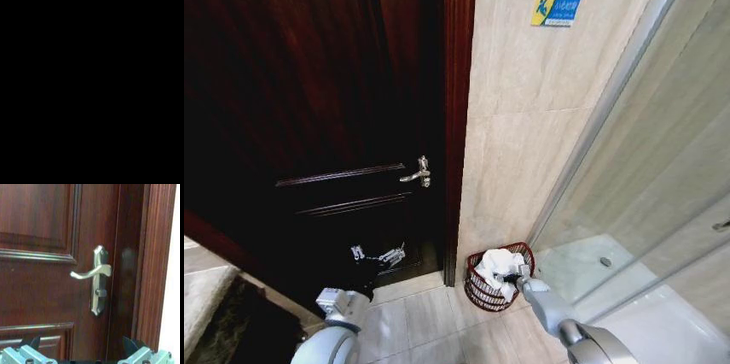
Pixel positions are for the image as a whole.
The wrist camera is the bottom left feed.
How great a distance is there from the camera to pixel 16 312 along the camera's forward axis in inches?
16.02

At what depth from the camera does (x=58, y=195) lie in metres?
0.434

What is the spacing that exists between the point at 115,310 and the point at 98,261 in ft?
0.374

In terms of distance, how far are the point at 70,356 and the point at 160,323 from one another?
24.5 cm

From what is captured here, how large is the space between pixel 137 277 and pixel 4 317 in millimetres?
329

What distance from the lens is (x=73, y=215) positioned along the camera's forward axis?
45.4cm

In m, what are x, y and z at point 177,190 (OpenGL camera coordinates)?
(0.223, 0.158, -0.470)

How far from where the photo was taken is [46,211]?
424 mm

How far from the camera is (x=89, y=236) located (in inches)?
18.81

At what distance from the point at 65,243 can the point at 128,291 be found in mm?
187

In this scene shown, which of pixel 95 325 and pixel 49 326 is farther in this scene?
pixel 95 325

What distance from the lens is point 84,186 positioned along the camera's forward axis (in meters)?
0.460

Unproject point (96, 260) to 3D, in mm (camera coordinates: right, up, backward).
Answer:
(18, 27, -484)

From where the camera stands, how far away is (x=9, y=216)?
0.385m

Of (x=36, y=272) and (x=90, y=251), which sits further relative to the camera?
(x=90, y=251)

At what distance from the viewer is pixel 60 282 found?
0.451m

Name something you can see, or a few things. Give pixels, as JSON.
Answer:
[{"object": "silver handle", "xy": [94, 278]}]
